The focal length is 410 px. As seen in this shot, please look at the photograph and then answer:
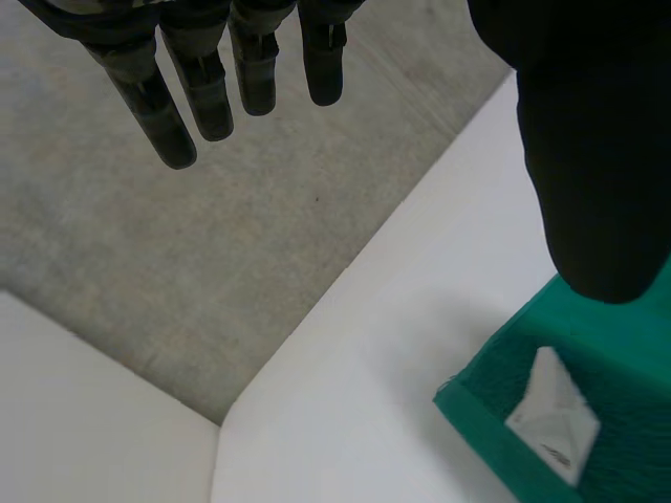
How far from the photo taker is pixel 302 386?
18.59 inches

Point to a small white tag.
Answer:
[550, 414]

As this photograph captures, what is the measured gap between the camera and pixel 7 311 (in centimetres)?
50.9

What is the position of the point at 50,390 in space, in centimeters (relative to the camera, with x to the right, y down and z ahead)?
(-31.3, 14.8, 44.6)

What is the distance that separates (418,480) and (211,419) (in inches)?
17.97

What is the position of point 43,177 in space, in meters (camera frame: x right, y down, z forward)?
(-0.378, -0.100, 0.526)

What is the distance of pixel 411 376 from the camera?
32.1 cm

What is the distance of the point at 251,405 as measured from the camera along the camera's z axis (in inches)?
22.12

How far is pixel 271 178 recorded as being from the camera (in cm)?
58.1

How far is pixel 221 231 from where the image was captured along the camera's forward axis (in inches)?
22.88

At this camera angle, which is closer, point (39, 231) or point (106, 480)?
point (106, 480)

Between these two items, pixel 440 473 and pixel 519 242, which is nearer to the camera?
pixel 440 473

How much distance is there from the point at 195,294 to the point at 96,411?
0.187 meters

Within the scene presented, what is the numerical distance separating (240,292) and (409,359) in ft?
1.089

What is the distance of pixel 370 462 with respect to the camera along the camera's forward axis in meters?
0.291

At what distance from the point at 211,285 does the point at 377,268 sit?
244 millimetres

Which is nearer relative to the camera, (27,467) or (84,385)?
(27,467)

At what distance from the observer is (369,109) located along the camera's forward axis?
590 millimetres
